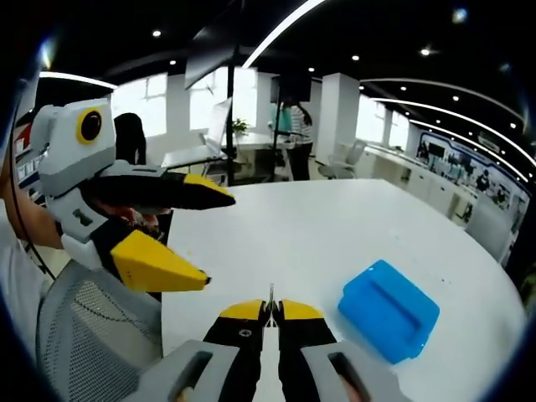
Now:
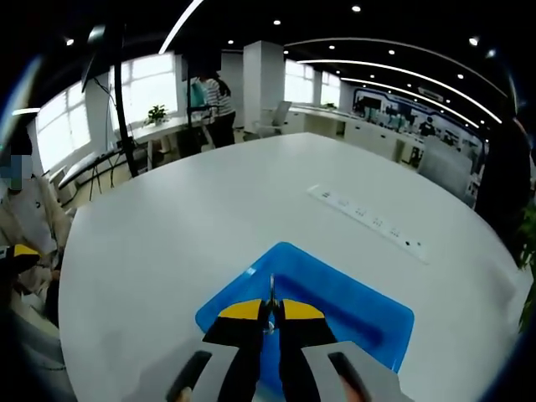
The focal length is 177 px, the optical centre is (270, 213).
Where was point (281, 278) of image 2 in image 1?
[373, 281]
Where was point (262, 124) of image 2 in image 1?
[336, 159]
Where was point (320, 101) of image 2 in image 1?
[388, 142]
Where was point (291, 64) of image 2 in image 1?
[364, 100]
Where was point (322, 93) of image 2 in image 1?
[390, 133]
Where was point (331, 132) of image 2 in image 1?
[396, 178]
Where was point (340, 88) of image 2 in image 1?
[408, 130]
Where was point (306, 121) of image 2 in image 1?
[376, 162]
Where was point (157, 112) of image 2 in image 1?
[239, 125]
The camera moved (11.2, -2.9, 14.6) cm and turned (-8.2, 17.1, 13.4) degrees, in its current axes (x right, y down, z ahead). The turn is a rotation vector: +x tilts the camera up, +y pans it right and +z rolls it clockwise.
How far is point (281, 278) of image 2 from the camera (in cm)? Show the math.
Match in image 1: (373, 281)
Lens distortion: too large to triangulate
Depth ≈ 19.9 cm
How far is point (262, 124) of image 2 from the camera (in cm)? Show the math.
Match in image 1: (336, 159)
Lens distortion: too large to triangulate
Depth ≈ 210.3 cm
